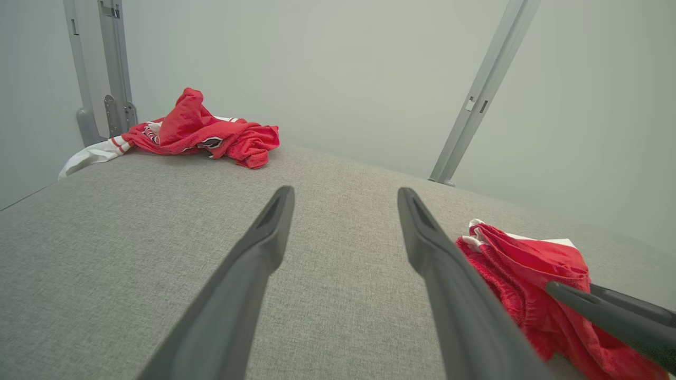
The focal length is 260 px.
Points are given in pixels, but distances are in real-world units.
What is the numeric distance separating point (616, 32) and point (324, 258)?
0.870m

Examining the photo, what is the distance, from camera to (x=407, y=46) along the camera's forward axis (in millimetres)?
640

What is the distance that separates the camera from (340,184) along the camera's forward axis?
1.253ft

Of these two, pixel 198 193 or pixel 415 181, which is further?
pixel 415 181

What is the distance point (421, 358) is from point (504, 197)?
78.4 centimetres

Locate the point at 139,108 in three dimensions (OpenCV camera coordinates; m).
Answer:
(-0.624, -0.230, 0.795)

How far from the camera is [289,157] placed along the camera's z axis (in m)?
0.433

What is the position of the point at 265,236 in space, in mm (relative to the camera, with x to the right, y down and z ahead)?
(-22, 17, 79)

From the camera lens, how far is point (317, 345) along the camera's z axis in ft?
0.626

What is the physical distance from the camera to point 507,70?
2.129 ft

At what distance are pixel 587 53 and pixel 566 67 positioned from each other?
53 millimetres

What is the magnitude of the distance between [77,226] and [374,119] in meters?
0.653

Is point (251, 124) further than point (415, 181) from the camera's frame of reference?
No

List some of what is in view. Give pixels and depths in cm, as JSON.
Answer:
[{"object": "shorts", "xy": [528, 269], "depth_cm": 21.7}]

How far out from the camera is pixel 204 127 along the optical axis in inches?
13.32

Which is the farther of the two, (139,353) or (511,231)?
(511,231)

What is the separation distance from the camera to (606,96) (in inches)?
25.36

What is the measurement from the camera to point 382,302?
0.230 meters
